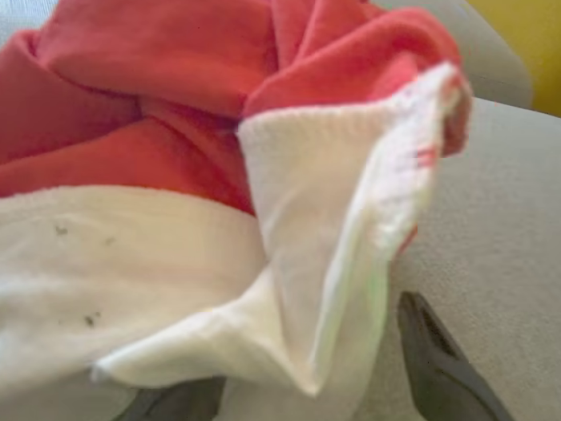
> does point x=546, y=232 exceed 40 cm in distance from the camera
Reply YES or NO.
NO.
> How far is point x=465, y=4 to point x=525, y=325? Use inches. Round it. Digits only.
29
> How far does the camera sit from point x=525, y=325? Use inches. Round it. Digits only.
9
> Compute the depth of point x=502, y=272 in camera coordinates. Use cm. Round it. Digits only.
24
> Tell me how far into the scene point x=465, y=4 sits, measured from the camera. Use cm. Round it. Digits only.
76
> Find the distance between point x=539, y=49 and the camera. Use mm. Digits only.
765
